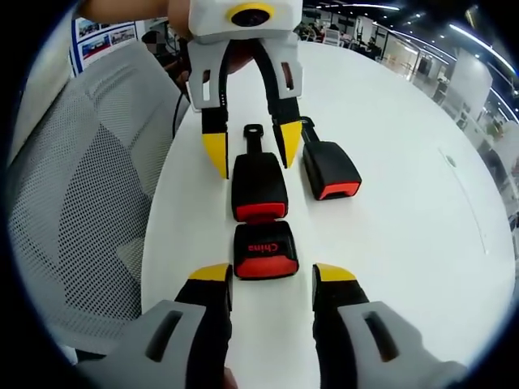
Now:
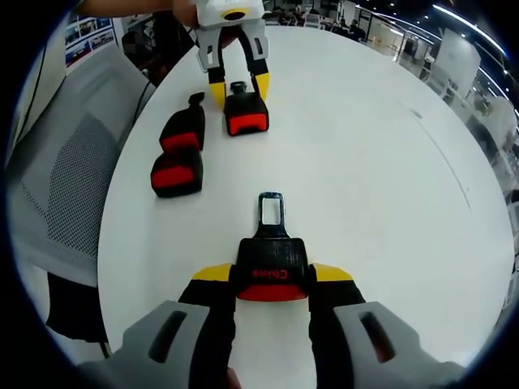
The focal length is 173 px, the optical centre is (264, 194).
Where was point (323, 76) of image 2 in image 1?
[375, 116]
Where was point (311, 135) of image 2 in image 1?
[383, 199]
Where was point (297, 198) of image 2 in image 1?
[377, 272]
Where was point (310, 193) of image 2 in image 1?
[386, 266]
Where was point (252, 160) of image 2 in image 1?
[338, 231]
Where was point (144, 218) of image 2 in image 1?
hidden
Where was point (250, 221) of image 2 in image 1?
hidden
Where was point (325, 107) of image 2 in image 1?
[387, 160]
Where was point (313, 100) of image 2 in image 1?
[375, 150]
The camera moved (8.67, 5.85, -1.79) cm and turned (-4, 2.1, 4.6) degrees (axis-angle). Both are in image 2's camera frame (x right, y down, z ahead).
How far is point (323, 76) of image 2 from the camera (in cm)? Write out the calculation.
Same point in image 1: (375, 116)
Lens distortion: too large to triangulate
Depth ≈ 31.6 cm
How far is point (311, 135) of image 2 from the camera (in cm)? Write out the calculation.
Same point in image 1: (383, 199)
Lens distortion: too large to triangulate
Depth ≈ 21.1 cm
